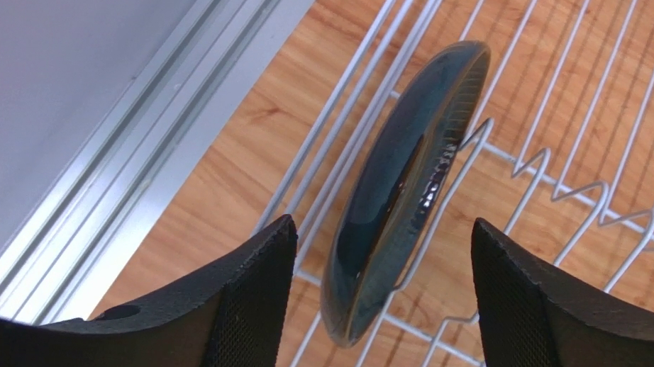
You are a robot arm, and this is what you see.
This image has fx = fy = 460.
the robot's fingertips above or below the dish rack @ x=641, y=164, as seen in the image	Below
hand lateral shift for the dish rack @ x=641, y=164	Right 6.8 inches
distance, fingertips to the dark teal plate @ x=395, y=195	0.7 inches
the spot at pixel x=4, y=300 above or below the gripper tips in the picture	Below
